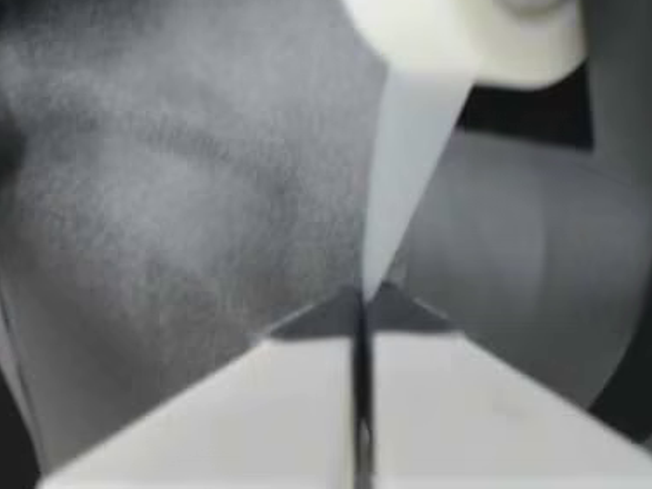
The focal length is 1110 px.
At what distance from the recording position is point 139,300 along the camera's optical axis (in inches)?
14.21

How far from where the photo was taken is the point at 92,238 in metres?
0.369

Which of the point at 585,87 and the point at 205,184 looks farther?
the point at 205,184

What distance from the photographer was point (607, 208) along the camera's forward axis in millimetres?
169

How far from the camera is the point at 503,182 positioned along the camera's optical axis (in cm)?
18.9

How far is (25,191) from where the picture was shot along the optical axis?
15.50 inches

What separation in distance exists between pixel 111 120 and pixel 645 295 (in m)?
0.205

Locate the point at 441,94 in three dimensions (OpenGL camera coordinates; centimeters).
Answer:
(1.7, 2.2, -16.2)

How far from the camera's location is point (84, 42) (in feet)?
1.085

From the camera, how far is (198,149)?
0.306 metres

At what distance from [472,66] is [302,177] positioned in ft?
0.403

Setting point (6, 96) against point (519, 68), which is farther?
point (6, 96)

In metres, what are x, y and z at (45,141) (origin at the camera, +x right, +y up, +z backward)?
(-0.092, 0.034, -0.369)

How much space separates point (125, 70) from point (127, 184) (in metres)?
0.038

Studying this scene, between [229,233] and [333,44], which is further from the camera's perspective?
[229,233]

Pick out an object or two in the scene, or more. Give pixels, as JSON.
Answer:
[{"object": "tape", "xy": [404, 174]}]

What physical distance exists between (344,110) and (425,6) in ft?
0.349

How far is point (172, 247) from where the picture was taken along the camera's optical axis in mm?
334
